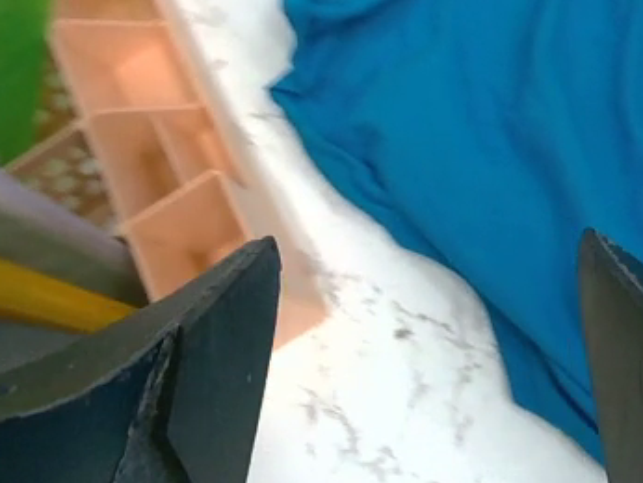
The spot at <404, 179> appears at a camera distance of 0.460 meters.
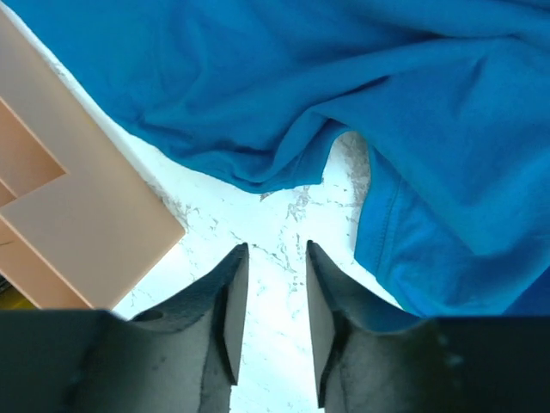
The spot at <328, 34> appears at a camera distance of 0.148 meters.
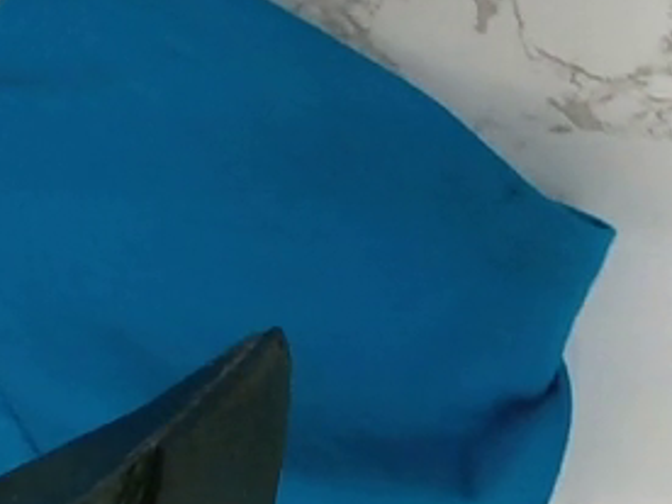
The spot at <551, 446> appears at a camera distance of 0.203 meters.
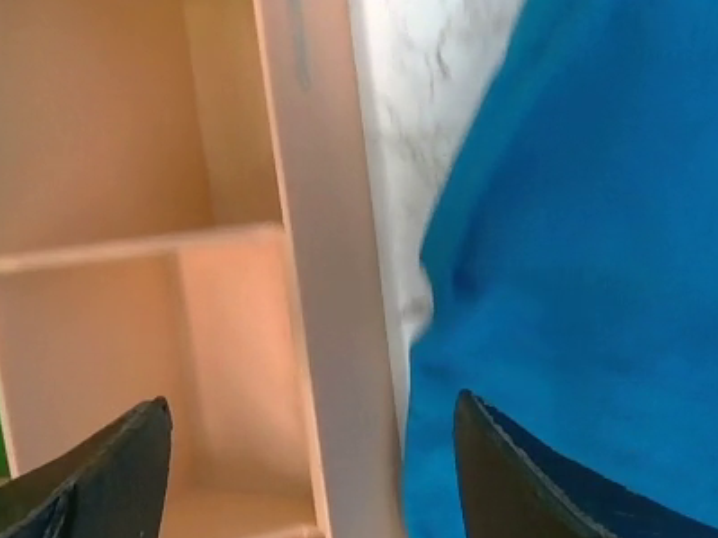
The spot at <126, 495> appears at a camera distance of 0.109 meters.
